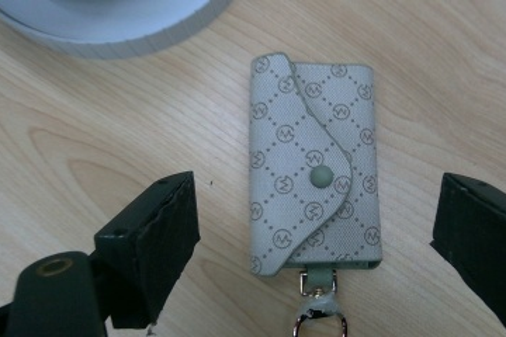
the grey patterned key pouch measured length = 118 millimeters
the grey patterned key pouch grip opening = 62 millimeters
